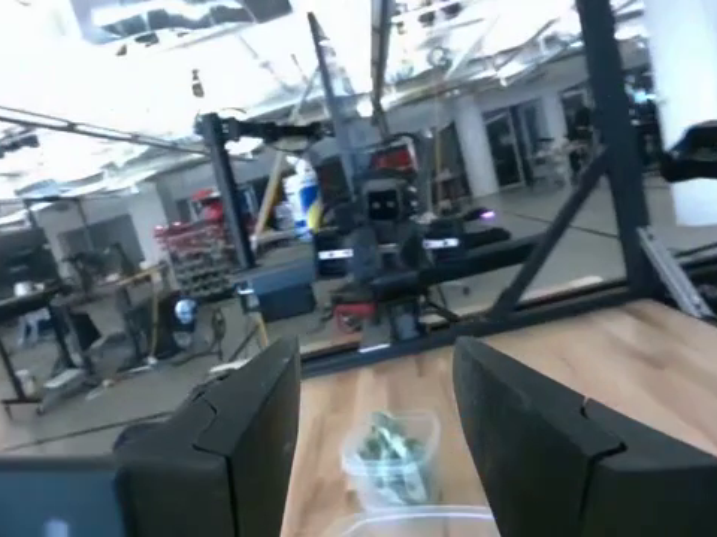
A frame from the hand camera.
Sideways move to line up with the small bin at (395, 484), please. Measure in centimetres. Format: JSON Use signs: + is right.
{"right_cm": 3.4}

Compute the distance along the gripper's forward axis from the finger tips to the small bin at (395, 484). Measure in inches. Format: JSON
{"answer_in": 7.3}

